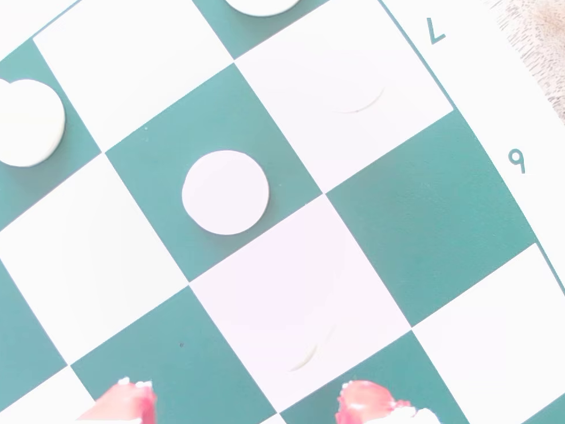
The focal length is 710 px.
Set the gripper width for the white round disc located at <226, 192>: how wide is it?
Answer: about 1.9 centimetres
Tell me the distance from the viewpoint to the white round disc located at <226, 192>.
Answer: about 16.0 centimetres
